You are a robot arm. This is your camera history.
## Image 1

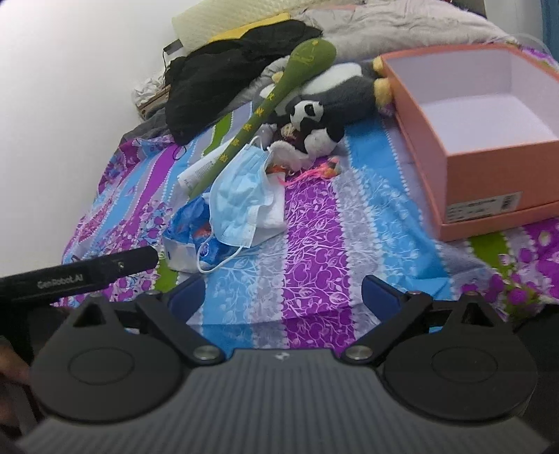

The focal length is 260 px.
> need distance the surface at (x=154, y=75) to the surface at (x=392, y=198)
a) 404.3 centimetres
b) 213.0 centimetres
b)
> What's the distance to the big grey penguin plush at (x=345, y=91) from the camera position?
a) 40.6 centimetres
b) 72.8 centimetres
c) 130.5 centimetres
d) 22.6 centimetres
a)
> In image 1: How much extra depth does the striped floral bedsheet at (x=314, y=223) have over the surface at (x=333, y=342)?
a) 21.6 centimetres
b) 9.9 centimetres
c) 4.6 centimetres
b)
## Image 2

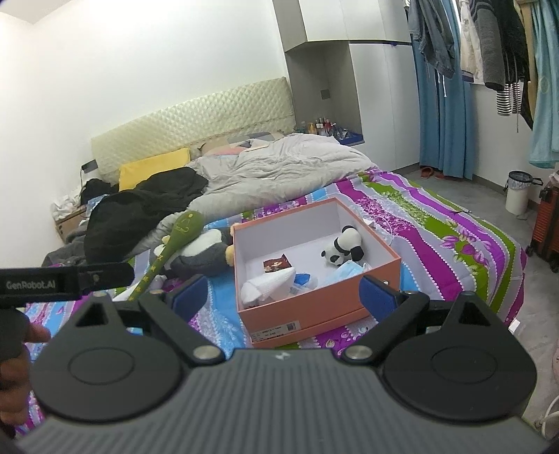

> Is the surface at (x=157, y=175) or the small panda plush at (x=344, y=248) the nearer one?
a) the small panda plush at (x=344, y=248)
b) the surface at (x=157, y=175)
a)
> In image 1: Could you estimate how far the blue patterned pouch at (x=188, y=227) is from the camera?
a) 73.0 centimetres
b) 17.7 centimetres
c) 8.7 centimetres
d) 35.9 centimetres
d)
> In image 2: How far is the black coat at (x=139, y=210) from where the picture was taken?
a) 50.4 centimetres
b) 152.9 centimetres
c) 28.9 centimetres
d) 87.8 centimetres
d)
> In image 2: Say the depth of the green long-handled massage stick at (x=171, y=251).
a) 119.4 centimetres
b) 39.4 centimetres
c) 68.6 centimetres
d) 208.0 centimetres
c)
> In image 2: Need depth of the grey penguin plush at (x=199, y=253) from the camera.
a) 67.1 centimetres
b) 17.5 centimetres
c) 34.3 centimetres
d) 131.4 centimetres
a)
